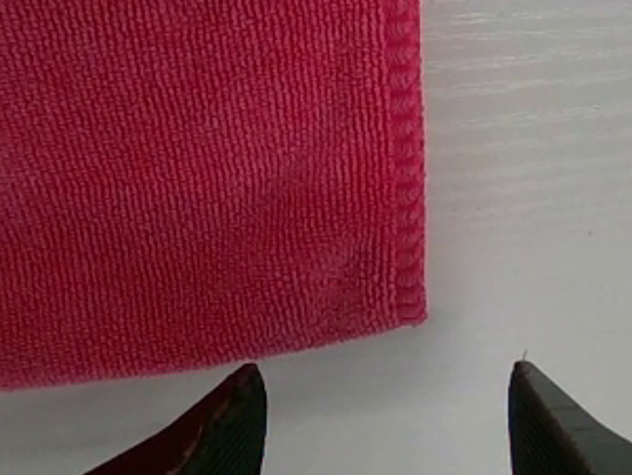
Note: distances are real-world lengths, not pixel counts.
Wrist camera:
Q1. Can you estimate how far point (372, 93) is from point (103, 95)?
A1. Roughly 0.042 m.

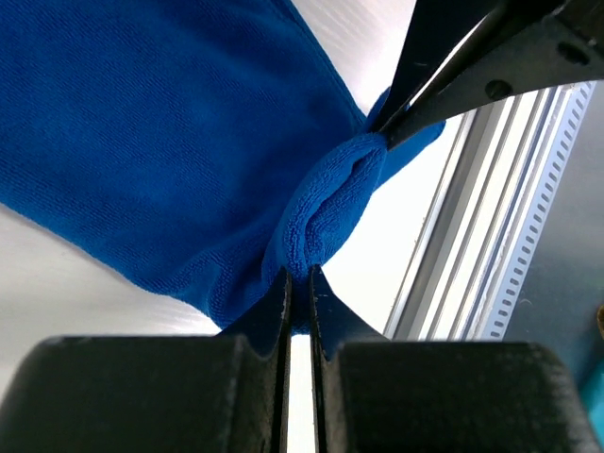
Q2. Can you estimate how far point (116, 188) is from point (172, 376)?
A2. Roughly 0.153 m.

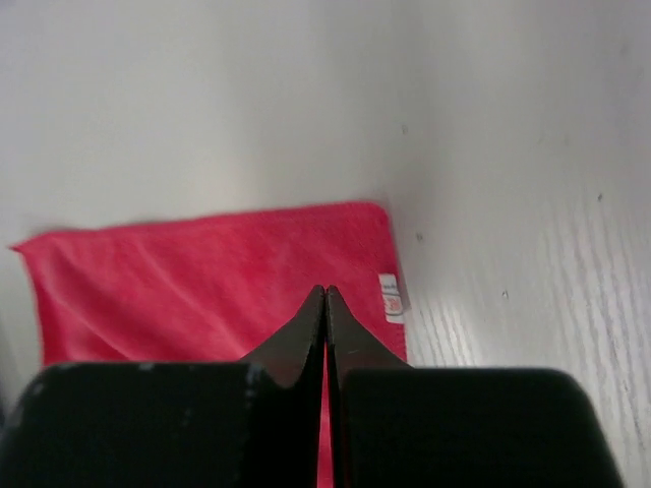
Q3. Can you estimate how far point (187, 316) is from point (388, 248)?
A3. Roughly 0.152 m.

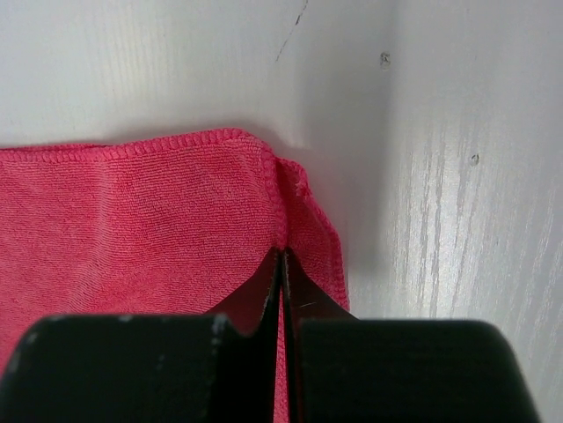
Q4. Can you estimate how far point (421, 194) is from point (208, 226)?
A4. Roughly 0.091 m.

